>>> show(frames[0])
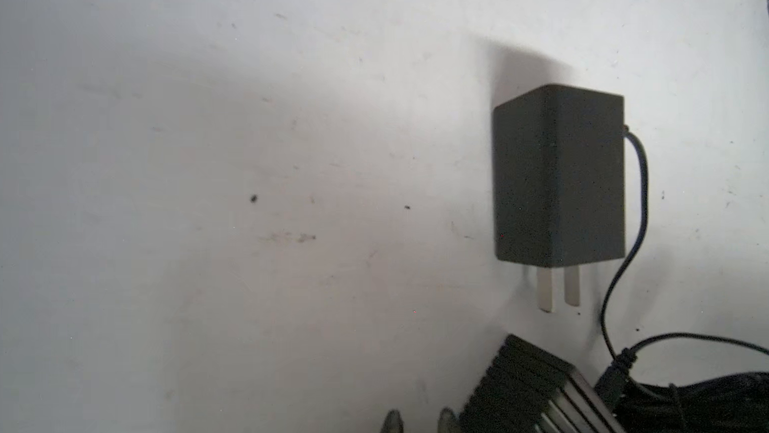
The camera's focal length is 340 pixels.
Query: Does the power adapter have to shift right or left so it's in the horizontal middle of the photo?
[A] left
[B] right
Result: [A] left
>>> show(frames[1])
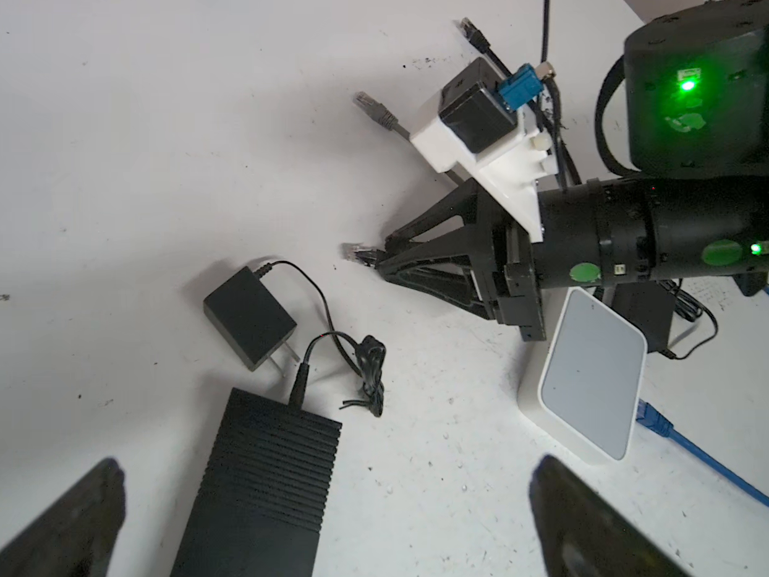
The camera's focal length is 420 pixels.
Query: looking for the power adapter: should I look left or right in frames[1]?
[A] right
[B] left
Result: [B] left
